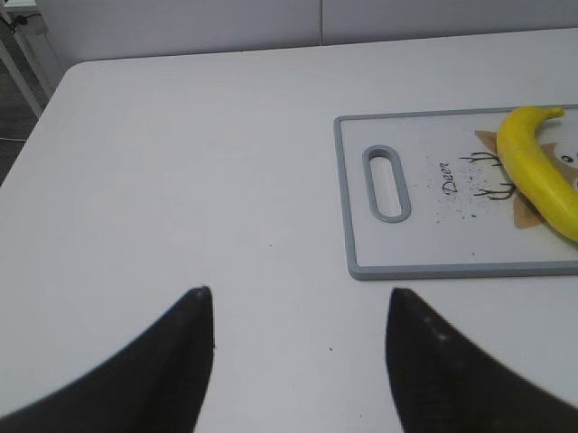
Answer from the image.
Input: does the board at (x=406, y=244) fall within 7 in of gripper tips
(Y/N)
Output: N
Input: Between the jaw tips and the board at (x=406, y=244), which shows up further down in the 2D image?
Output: the jaw tips
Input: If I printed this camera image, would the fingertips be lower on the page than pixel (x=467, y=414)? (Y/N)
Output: N
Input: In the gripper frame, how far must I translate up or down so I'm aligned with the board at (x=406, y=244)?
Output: down by 4.3 in
